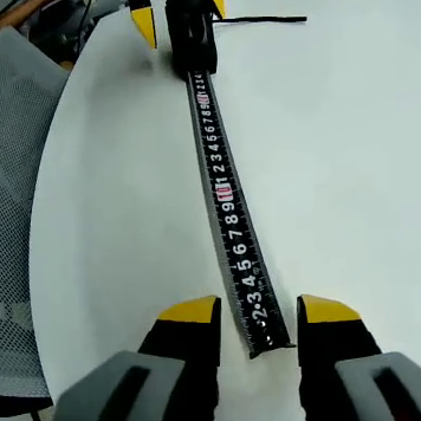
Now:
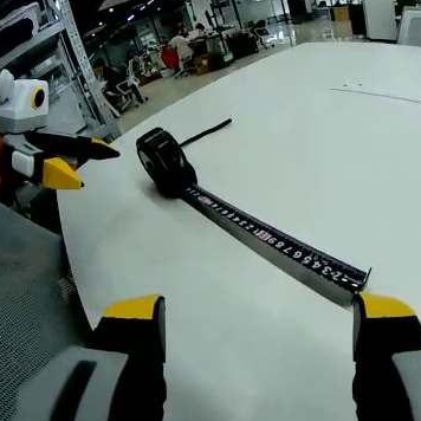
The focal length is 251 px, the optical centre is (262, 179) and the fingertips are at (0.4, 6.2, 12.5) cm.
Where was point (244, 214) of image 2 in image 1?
[226, 147]
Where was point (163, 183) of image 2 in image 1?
[178, 55]
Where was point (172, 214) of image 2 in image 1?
[165, 97]
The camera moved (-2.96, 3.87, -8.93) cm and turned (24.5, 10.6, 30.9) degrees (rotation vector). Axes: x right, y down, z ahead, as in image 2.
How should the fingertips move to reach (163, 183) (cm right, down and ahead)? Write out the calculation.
In image 1: (178, 55)
Lens distortion: too large to triangulate
Estimated depth ≈ 32.9 cm
Right of the camera ≈ -13.8 cm
Down from the camera ≈ 0.6 cm
From the fingertips = (right, down, depth) - fingertips = (-13.8, 0.6, 32.9) - (0.4, 6.2, 12.5) = (-14.2, -5.6, 20.4) cm
Is that point where the fingertips would close? no
